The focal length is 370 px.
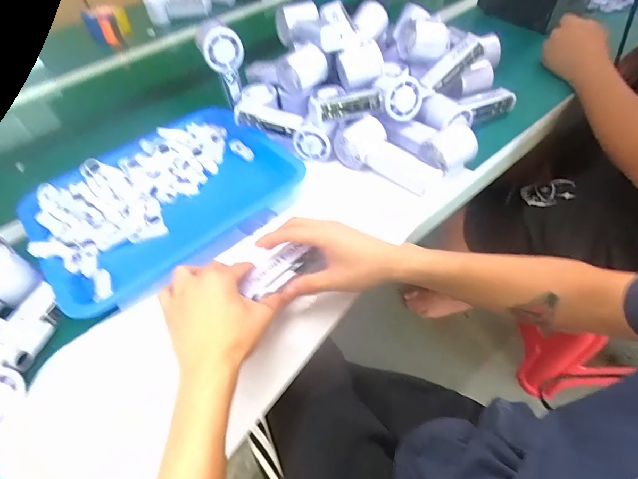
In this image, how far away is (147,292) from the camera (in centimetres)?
43.8

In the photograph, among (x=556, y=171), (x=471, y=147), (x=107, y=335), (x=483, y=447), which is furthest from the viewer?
(x=556, y=171)

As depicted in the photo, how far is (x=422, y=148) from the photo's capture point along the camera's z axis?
51.5 centimetres

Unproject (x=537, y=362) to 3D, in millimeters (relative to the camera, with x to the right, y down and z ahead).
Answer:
(564, 316, 962)

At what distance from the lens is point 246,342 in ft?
1.013

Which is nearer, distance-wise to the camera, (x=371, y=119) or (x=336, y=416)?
(x=336, y=416)

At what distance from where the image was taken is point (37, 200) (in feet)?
1.690

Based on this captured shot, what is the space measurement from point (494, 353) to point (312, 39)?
3.209 feet

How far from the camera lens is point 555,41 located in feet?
2.105

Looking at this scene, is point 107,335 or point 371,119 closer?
point 107,335

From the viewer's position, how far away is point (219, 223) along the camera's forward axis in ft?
1.644

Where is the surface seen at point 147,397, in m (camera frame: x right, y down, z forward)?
(-0.182, 0.167, 0.399)

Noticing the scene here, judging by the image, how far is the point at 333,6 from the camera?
0.562 metres

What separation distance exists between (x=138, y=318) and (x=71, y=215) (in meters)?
0.179

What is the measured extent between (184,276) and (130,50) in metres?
0.837

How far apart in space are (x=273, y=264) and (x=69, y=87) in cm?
88.4

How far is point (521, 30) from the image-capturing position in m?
0.734

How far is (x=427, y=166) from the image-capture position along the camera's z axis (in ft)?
1.617

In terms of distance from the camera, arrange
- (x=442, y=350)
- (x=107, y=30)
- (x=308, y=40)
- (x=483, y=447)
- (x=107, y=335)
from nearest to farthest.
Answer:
(x=483, y=447)
(x=107, y=335)
(x=308, y=40)
(x=107, y=30)
(x=442, y=350)

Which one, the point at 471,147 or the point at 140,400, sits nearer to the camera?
the point at 140,400

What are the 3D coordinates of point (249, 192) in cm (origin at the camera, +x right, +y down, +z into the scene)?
(-9.9, -6.7, 53.8)

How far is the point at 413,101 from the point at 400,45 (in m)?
0.123

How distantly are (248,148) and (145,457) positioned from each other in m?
0.416
